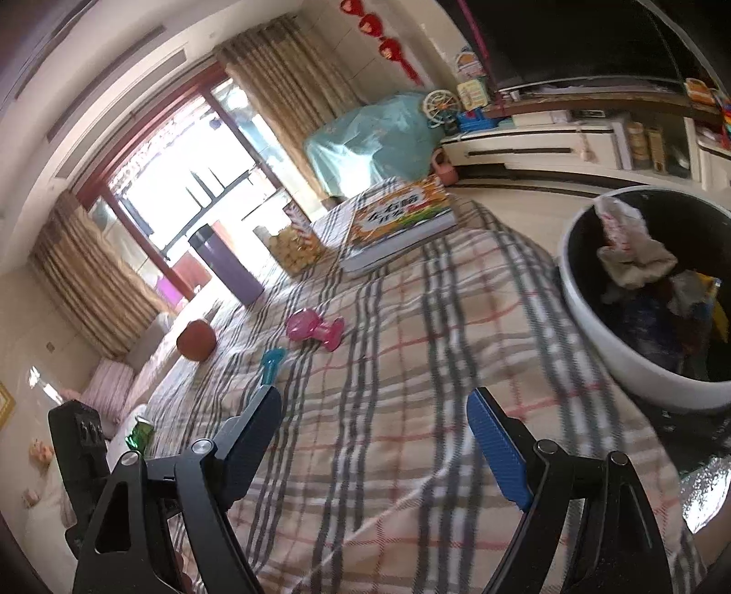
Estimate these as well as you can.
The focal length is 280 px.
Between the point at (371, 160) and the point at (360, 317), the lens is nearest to the point at (360, 317).
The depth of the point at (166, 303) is 212.5 centimetres.
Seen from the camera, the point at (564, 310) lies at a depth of 14.5 centimetres.
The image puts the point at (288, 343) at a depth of 33.8 centimetres.
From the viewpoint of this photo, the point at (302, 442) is 21.5 centimetres away.
